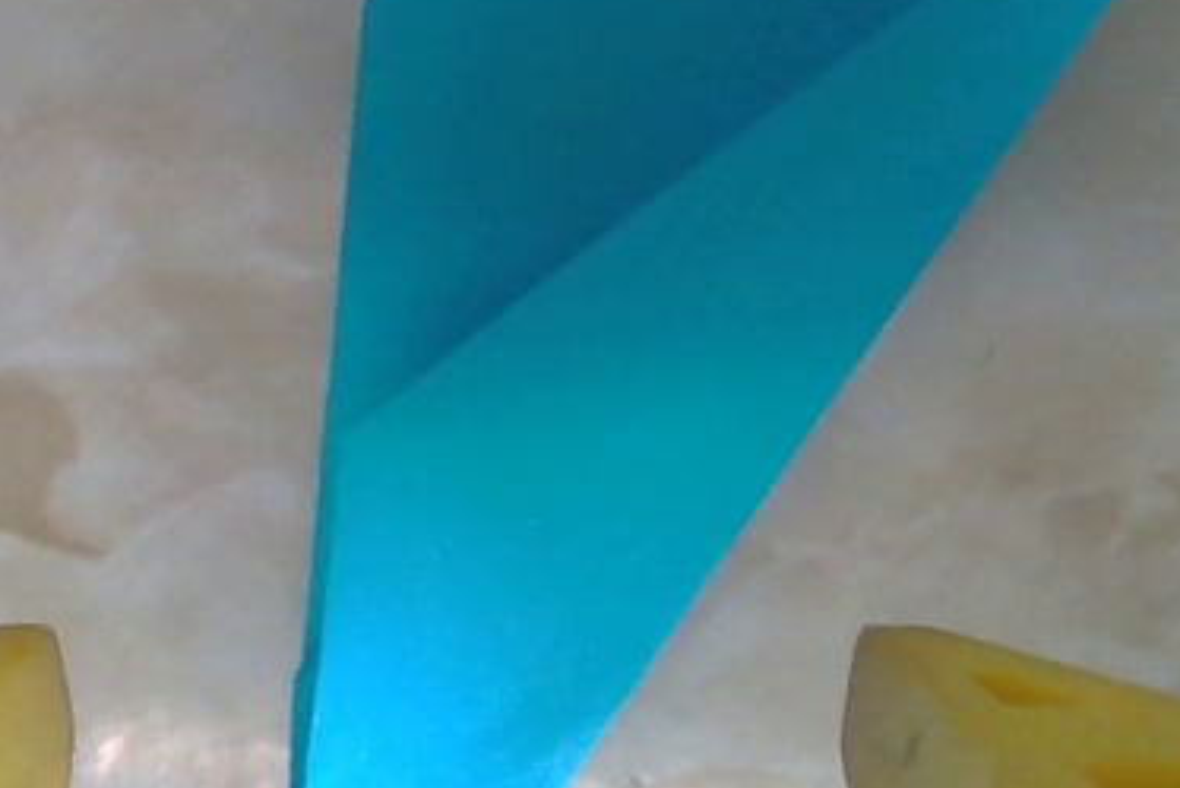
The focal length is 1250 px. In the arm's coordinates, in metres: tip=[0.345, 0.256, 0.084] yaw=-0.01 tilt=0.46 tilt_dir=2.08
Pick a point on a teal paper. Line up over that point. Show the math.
Teal paper: at (681, 118)
Going straight down, the gripper lands at: (559, 509)
Offset right in the picture ~ 0.013 m
Offset up in the picture ~ 0.043 m
Picture right, in the arm's axes = (cos(yaw), sin(yaw)) = (cos(-0.01), sin(-0.01)) = (1.000, -0.010)
Picture up, in the arm's axes = (-sin(yaw), cos(yaw)) = (0.010, 1.000)
Move = offset right * picture right + offset up * picture up = 0.013 * (1.000, -0.010) + 0.043 * (0.010, 1.000) = (0.013, 0.043) m
Target = tip + move = (0.345, 0.256) + (0.013, 0.043) = (0.358, 0.299) m
Length of the move = sqrt(0.013**2 + 0.043**2) = 0.045 m
Lined up to begin with (within 0.02 m)? 0.045 >= 0.02, so no
